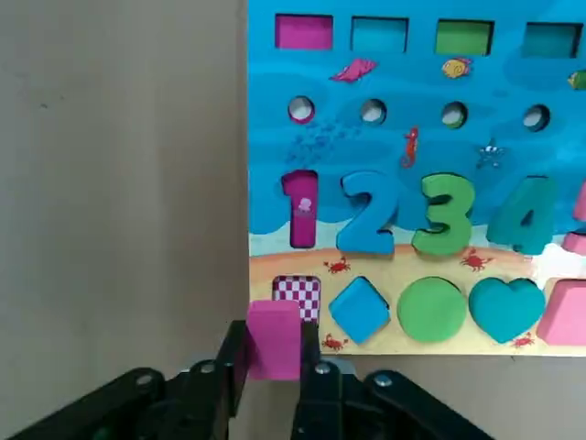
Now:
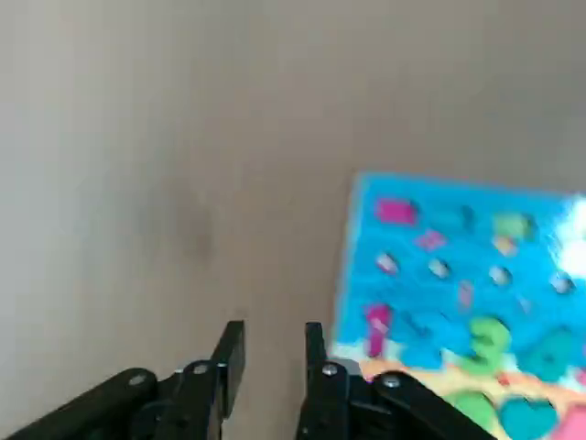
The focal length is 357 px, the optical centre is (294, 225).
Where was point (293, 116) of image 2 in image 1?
out of view
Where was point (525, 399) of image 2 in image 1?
[500, 280]
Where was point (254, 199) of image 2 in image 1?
[106, 35]
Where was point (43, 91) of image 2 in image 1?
out of view
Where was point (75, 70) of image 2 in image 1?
out of view
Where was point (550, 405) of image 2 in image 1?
[534, 284]
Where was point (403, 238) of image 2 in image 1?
[318, 72]
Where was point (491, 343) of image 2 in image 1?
[451, 208]
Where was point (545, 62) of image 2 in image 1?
out of view
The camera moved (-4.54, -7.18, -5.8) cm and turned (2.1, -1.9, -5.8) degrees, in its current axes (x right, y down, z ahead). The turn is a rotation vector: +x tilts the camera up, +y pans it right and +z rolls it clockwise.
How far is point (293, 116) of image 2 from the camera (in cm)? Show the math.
In image 1: out of view, so can't triangulate
Depth by eye ≈ 21.1 cm
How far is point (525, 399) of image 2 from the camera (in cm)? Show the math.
In image 1: (500, 280)
Lens distortion: small
With the camera's turn undone = (500, 280) rotated by (-2.1, 1.9, 5.8) degrees = (510, 316)
Disparity in y = 316 − 399 = -83 px
Pixels from centre = 316 − 225 = 91 px
Depth = (focal length × move down − pixels from centre × move ahead) / disparity = (357 × (-7.18) − 91 × (-5.8)) / (-83) = (-2563.26 − (-527.8)) / (-83) = -2035.46 / (-83) = 24.5 cm
